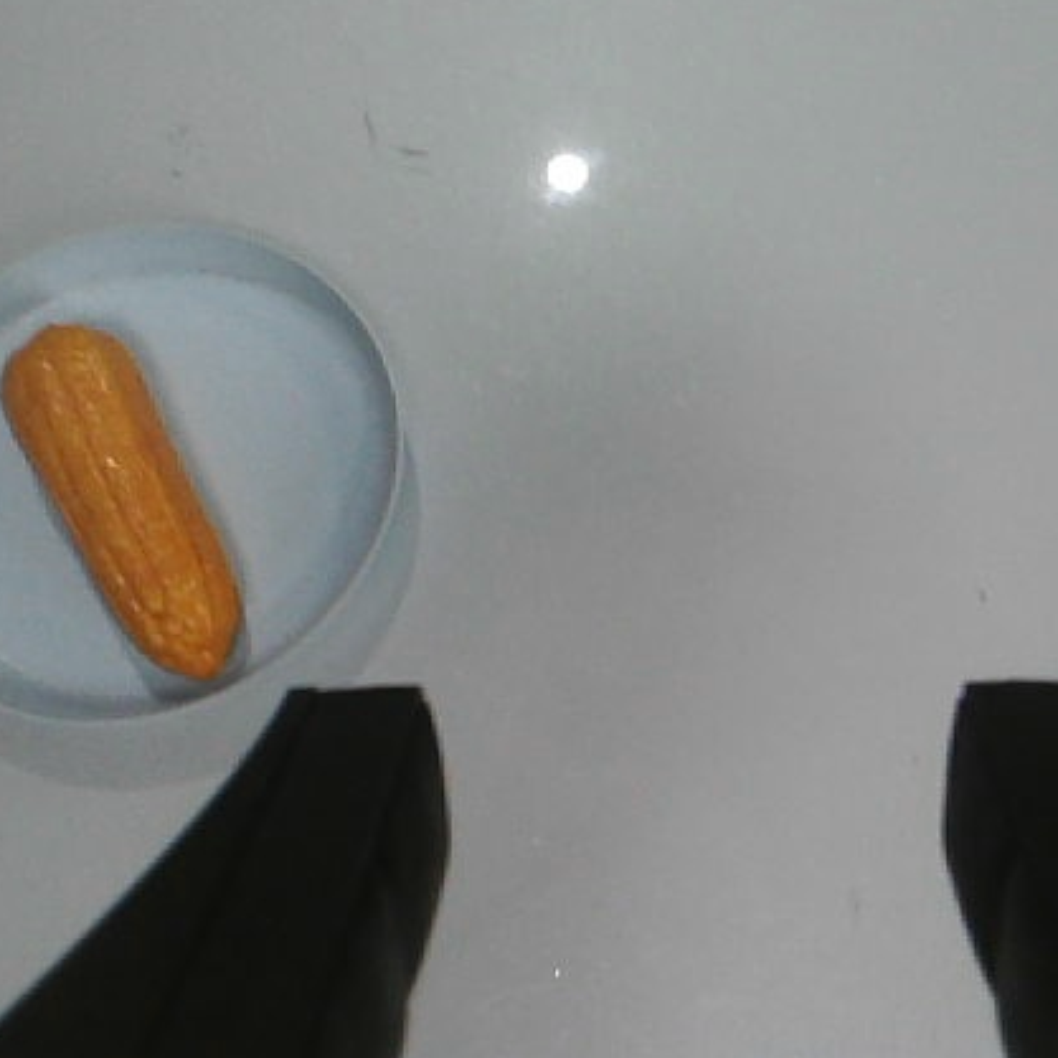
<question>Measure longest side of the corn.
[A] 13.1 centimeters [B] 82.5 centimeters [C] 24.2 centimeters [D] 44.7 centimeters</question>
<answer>[A]</answer>
